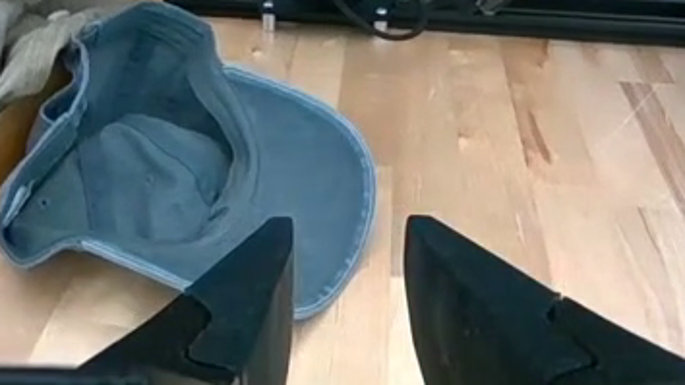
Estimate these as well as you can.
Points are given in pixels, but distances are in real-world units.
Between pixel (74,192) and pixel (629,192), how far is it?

37.3 centimeters

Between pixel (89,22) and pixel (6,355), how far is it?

21.3 centimeters

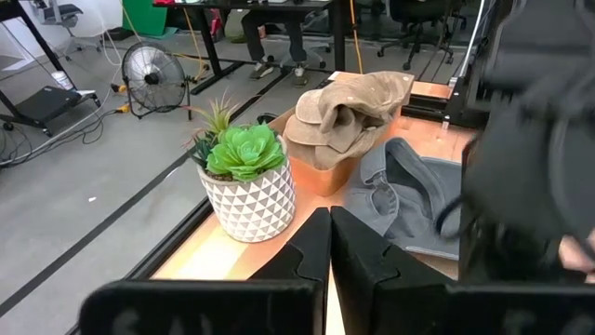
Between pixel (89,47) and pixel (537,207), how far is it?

566.4 centimeters

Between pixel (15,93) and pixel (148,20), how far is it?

213.7 centimeters

